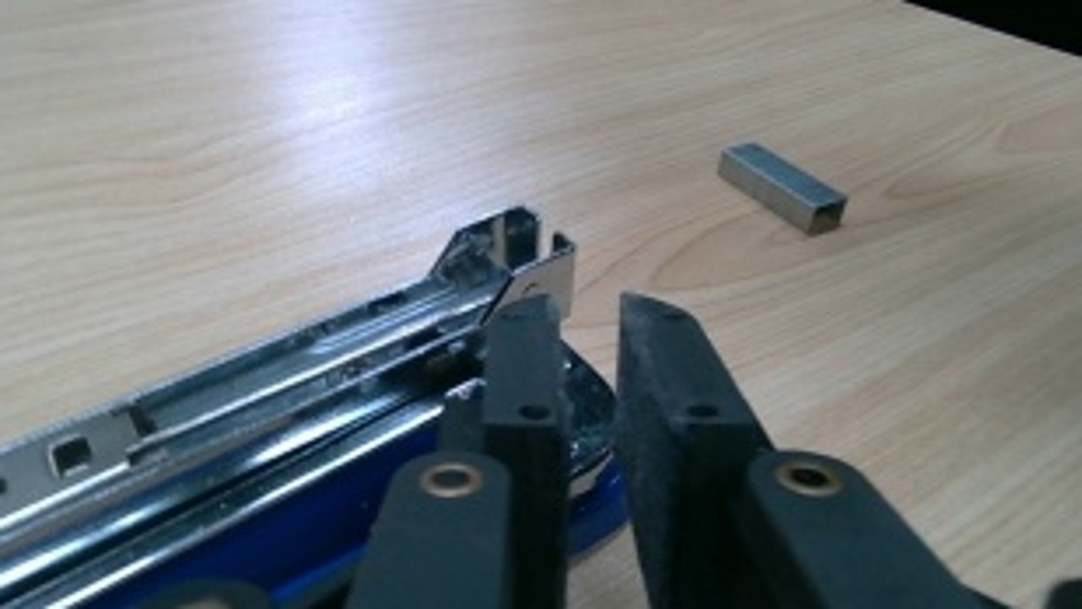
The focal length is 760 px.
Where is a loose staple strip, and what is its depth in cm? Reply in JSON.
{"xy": [782, 190], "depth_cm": 20.0}
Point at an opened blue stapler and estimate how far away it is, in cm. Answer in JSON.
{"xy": [201, 439], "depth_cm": 9.7}
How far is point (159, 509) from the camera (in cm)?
9.3
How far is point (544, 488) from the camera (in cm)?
7.4
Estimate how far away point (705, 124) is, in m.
0.247
